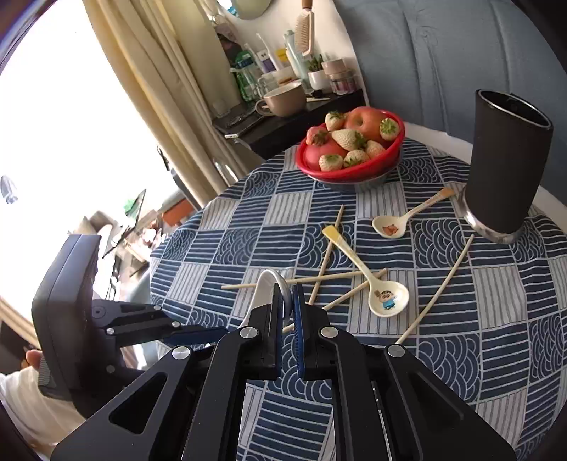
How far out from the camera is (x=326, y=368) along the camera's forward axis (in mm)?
67

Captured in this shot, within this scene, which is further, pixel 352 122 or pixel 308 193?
pixel 308 193

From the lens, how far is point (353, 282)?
23.3 centimetres

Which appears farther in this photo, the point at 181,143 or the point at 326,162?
the point at 181,143

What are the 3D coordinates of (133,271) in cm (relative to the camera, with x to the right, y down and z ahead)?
(-148.2, 35.5, 177.3)

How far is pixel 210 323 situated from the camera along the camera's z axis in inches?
10.48

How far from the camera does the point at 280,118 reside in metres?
0.493

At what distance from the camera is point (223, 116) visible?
84.4 cm

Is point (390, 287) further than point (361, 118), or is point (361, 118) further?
point (361, 118)

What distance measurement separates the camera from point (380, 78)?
386mm

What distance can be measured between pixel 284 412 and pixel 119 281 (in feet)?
7.906

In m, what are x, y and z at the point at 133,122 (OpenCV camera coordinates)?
(-1.528, -1.156, 1.628)

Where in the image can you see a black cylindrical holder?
(503, 166)

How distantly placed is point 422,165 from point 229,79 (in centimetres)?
95.0

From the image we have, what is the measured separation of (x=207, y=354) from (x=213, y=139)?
3.300 feet

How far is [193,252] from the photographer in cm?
37.8

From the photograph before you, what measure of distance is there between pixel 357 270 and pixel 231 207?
0.281 m

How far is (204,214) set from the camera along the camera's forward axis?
42.9 cm

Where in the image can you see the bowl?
(273, 283)
